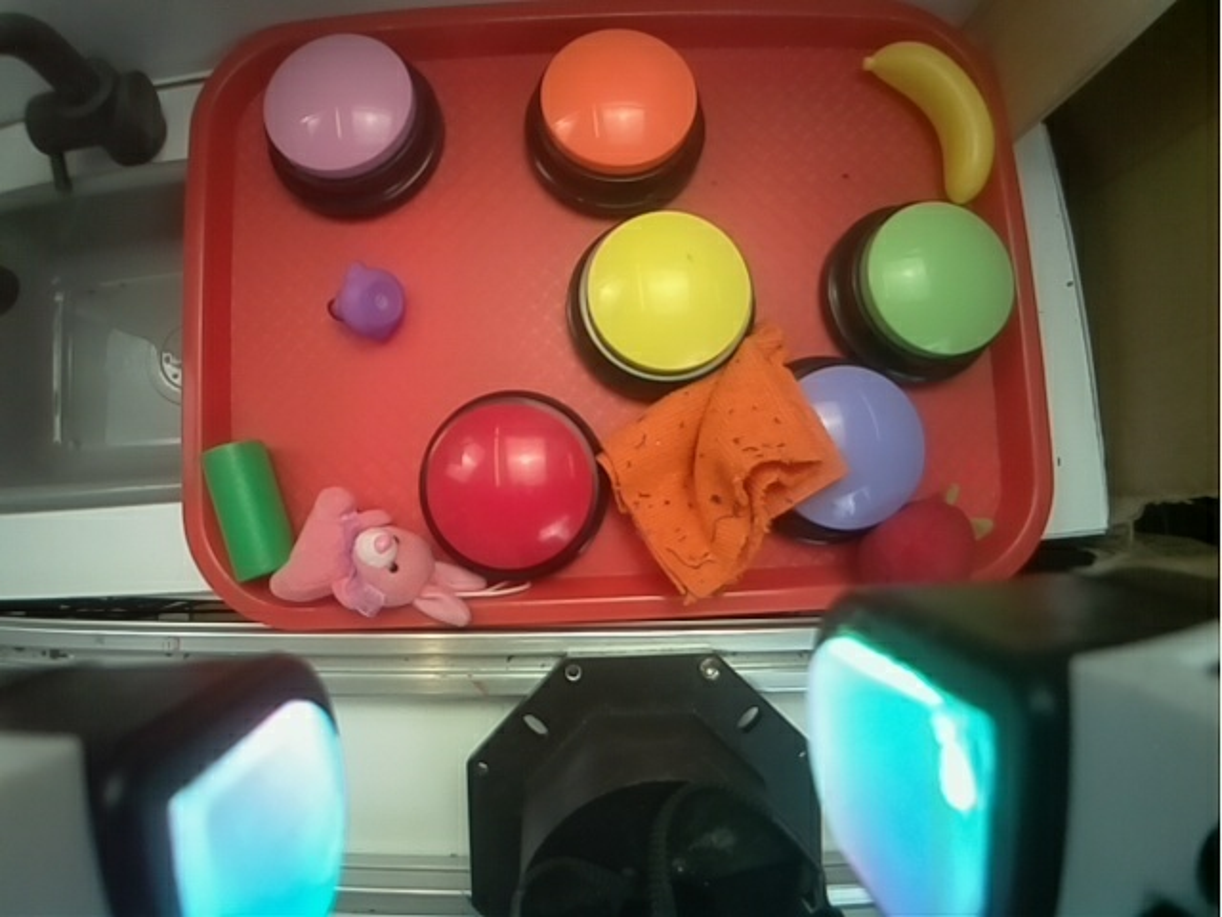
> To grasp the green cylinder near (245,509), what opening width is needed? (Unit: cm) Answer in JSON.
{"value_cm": 2.9}
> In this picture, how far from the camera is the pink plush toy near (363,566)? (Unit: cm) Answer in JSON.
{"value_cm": 26.6}
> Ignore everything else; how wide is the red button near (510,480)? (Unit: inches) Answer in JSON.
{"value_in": 3.1}
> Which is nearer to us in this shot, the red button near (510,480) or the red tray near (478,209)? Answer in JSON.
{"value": "red button"}
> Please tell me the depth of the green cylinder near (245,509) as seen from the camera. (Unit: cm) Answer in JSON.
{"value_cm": 27.3}
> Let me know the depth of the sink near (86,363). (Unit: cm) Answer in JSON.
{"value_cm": 30.6}
